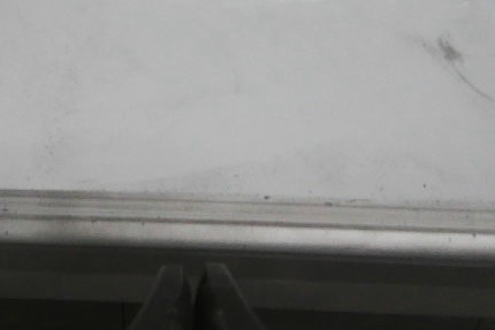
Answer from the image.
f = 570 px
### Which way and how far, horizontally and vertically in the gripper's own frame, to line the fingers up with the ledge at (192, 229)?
0.2 cm right and 3.2 cm down

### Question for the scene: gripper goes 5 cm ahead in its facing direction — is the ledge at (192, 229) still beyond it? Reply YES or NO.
YES

